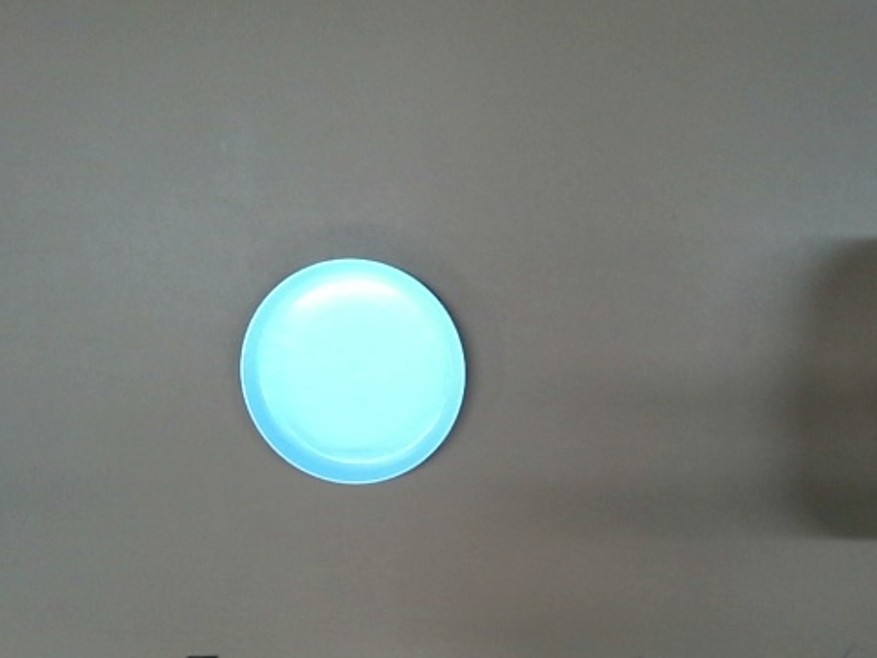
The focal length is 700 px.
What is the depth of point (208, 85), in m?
0.556
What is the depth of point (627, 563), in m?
0.622
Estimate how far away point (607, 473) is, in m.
0.608
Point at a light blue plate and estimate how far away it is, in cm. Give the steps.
Location: (350, 350)
Edges: (240, 371), (464, 371)
Size in pixels = 464 - 240 = 224 px
Actual size: about 18.6 cm
Distance from the camera = focal length * actual size / size in pixels = 700 * 18.6 / 224 = 58.1 cm
